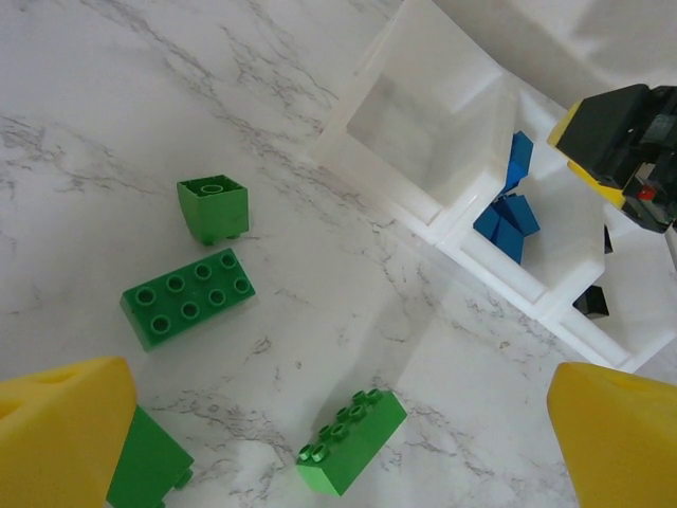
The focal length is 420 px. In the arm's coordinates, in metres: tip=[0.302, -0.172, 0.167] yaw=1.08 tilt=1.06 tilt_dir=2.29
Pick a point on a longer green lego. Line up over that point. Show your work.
Longer green lego: pixel (153, 466)
Spot straight below the gripper: (182, 415)
Gap right in the image ≈ -0.016 m
Gap up in the image ≈ -0.022 m
Image right, in the arm's axes = (cos(yaw), sin(yaw)) = (cos(1.08), sin(1.08)) = (0.471, 0.882)
Image up, in the arm's axes = (-sin(yaw), cos(yaw)) = (-0.882, 0.471)
Move = gap right * image right + gap up * image up = -0.016 * (0.471, 0.882) + (-0.022) * (-0.882, 0.471) = (0.012, -0.024) m
Goal = tip + move = (0.302, -0.172) + (0.012, -0.024) = (0.314, -0.196) m
Distance to move = sqrt(0.012^2 + (-0.024)^2) = 0.027 m
Lined up to begin with (within 0.02 m)? 0.027 >= 0.02, so no
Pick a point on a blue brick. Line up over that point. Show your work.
Blue brick: pixel (513, 209)
Spot straight below the gripper: (182, 415)
Gap right in the image ≈ 0.258 m
Gap up in the image ≈ 0.189 m
Image right, in the arm's axes = (cos(yaw), sin(yaw)) = (cos(1.08), sin(1.08)) = (0.471, 0.882)
Image up, in the arm's axes = (-sin(yaw), cos(yaw)) = (-0.882, 0.471)
Move = gap right * image right + gap up * image up = 0.258 * (0.471, 0.882) + 0.189 * (-0.882, 0.471) = (-0.045, 0.317) m
Goal = tip + move = (0.302, -0.172) + (-0.045, 0.317) = (0.257, 0.145) m
Distance to move = sqrt((-0.045)^2 + 0.317^2) = 0.320 m
Lined up to begin with (within 0.02 m)? 0.320 >= 0.02, so no
